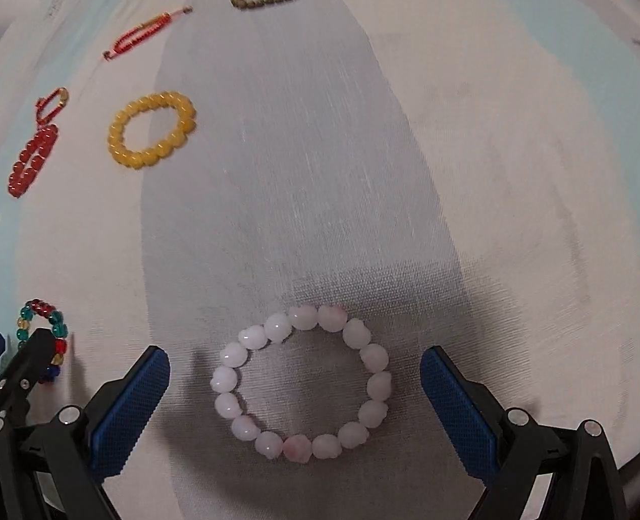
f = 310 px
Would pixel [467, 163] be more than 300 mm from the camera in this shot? Nope
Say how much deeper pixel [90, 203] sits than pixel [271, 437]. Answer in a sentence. It's 58 mm farther away.
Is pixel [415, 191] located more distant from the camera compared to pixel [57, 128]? Nope
